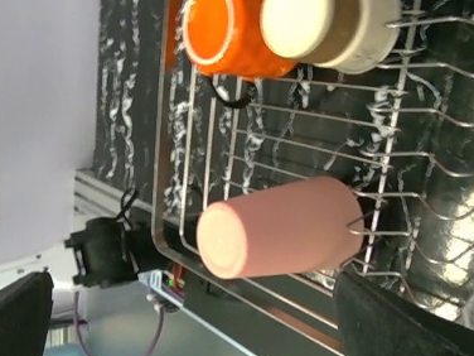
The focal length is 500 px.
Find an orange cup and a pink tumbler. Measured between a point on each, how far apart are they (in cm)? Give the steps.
Orange cup: pixel (222, 35), depth ~ 42.3 cm
Pink tumbler: pixel (289, 227), depth ~ 39.3 cm
Gap across the image ~ 17.2 cm
Depth gap = 42.3 - 39.3 = 3.0 cm
Total distance = sqrt(gap across the image**2 + depth gap**2) = sqrt(17.2**2 + 3.0**2) = 17.5 cm
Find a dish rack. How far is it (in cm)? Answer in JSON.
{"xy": [463, 142], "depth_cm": 38.7}
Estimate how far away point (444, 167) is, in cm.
40.0
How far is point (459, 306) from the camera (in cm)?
40.4
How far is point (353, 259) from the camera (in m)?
0.464
